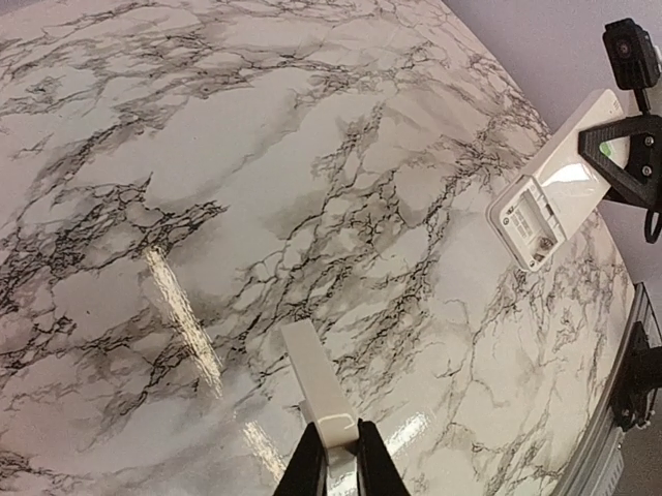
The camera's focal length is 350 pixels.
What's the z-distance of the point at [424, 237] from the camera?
Roughly 0.283 meters
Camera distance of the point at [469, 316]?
Roughly 0.275 meters
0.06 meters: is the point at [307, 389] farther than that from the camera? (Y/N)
Y
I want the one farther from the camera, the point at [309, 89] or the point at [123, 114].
The point at [309, 89]
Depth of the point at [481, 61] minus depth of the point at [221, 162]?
Roughly 0.246 meters
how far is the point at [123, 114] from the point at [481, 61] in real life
Roughly 0.521 meters
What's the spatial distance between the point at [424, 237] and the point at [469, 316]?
Roughly 0.077 meters
